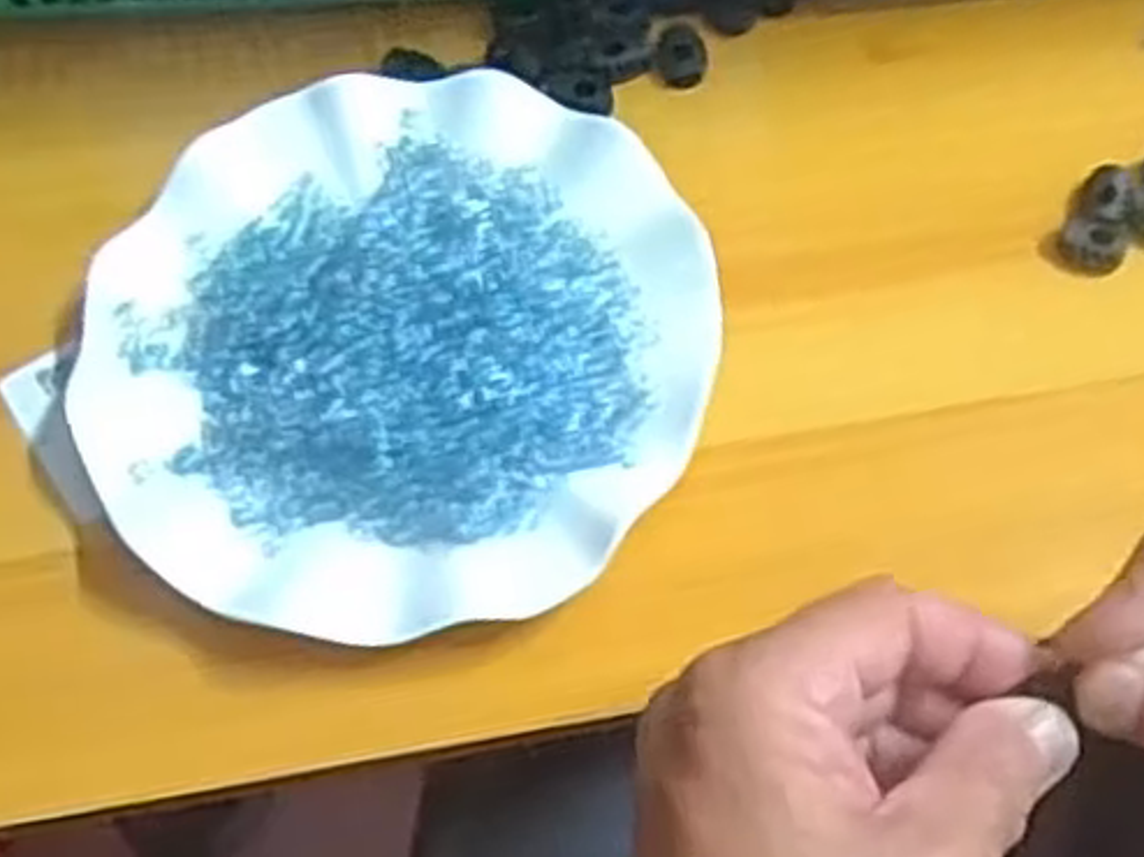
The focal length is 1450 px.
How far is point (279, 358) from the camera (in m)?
0.42
